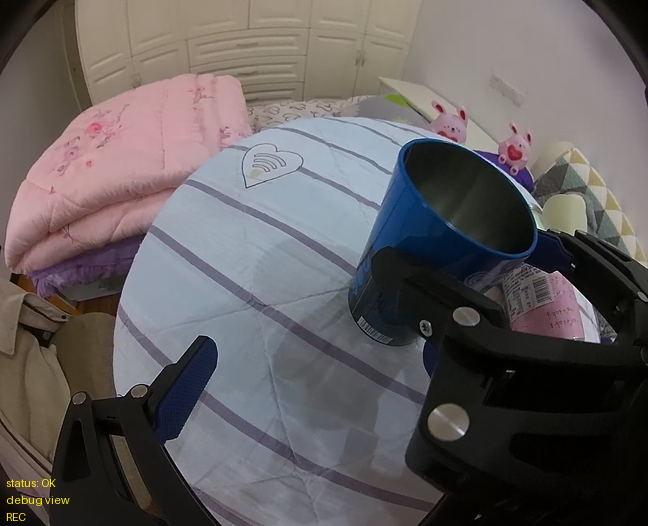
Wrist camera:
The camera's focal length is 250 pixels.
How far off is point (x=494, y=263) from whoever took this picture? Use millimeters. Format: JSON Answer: {"estimate_mm": 72}
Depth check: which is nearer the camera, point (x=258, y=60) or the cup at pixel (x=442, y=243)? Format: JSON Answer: {"estimate": "cup at pixel (x=442, y=243)"}
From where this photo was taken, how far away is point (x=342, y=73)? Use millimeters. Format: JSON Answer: {"estimate_mm": 1430}
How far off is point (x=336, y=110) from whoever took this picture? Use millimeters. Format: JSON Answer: {"estimate_mm": 1187}
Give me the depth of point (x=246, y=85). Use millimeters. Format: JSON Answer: {"estimate_mm": 1345}
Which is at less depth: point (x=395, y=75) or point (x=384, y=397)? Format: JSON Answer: {"estimate": "point (x=384, y=397)"}
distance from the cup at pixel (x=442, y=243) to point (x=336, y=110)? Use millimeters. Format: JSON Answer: {"estimate_mm": 1399}
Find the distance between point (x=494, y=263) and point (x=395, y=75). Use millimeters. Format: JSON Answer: {"estimate_mm": 2134}
